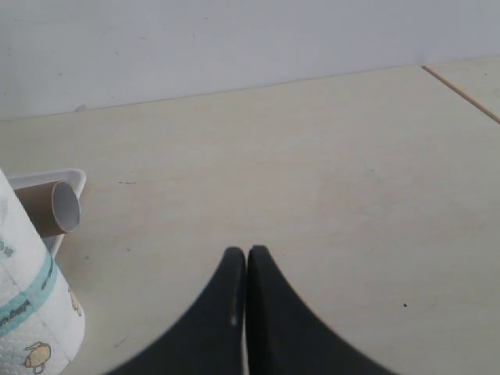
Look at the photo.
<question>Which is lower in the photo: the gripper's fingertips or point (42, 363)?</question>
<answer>Point (42, 363)</answer>
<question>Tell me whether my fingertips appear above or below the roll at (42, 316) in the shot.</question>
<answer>Above</answer>
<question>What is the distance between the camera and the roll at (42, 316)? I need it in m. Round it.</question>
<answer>0.26 meters</answer>
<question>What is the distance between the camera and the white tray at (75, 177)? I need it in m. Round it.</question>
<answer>0.49 meters</answer>
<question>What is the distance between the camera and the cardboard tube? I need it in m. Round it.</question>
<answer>0.36 meters</answer>
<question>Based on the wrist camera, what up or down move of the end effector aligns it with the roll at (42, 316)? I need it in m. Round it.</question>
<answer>Down 0.11 meters</answer>
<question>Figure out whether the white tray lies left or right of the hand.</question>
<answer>Left</answer>
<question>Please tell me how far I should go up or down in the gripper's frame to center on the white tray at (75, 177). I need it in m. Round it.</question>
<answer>Down 0.11 meters</answer>
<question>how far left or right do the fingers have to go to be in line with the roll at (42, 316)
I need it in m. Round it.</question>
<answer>Left 0.14 meters</answer>
